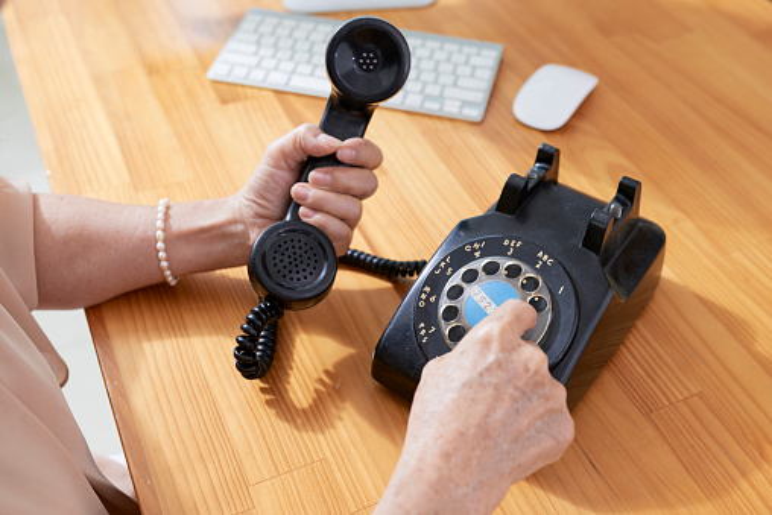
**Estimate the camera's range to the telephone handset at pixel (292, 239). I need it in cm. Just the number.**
78.5

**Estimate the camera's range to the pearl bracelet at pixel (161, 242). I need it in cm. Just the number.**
84.0

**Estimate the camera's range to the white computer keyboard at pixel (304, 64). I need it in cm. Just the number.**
103.4

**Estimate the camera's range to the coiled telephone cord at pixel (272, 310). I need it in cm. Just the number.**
78.4

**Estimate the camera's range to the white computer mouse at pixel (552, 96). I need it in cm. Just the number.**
99.5

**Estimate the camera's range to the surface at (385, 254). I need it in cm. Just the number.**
85.7

